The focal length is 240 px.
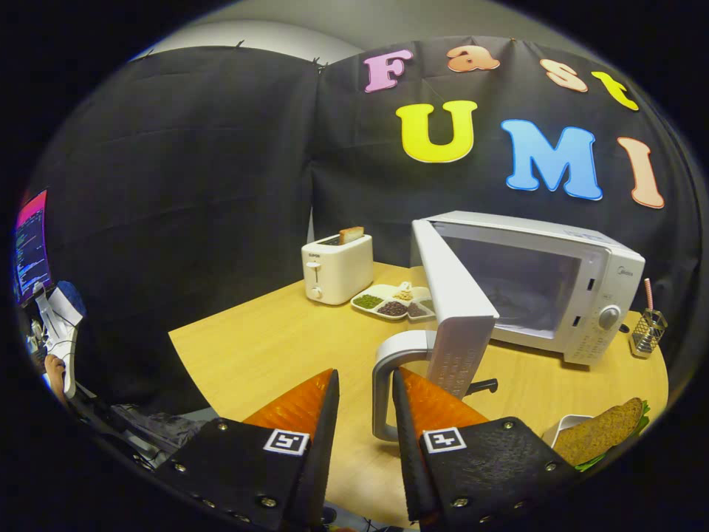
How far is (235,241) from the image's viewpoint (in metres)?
0.901

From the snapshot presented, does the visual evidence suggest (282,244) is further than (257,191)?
Yes

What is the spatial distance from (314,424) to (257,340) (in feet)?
1.435

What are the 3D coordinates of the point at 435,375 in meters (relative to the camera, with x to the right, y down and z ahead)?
(0.046, 0.072, 0.120)

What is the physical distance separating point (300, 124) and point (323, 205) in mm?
500

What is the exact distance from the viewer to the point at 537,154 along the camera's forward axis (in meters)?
0.546

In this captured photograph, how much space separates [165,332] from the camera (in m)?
0.693

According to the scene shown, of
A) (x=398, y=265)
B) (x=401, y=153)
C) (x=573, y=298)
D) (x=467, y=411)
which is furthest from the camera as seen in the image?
(x=398, y=265)

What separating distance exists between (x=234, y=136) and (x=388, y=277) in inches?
35.11

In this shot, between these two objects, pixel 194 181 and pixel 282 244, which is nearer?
pixel 194 181

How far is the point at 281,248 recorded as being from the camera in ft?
3.571

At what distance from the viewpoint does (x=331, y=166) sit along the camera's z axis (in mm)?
1051

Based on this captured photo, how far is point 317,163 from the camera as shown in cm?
108.7

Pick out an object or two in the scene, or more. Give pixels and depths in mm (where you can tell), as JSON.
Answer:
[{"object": "brown-bread sandwich", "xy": [600, 431]}, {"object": "monitor", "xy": [29, 247]}, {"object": "white microwave", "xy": [552, 289]}, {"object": "wire holder", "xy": [647, 330]}, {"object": "white toaster", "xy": [337, 270], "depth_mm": 586}, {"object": "wooden table", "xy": [272, 339], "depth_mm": 468}]

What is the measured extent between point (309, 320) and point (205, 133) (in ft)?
2.876

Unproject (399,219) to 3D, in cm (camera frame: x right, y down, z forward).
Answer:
(17.9, -21.6, 93.6)

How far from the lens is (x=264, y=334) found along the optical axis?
19.10 inches

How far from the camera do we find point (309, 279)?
61.0 centimetres
